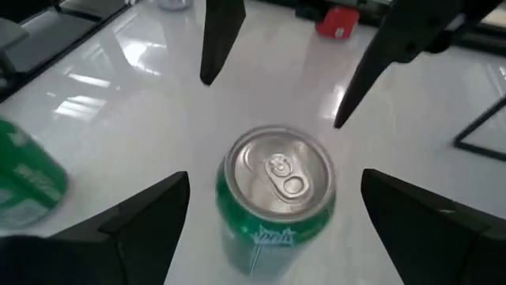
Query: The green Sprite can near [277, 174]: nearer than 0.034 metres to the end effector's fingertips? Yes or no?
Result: Yes
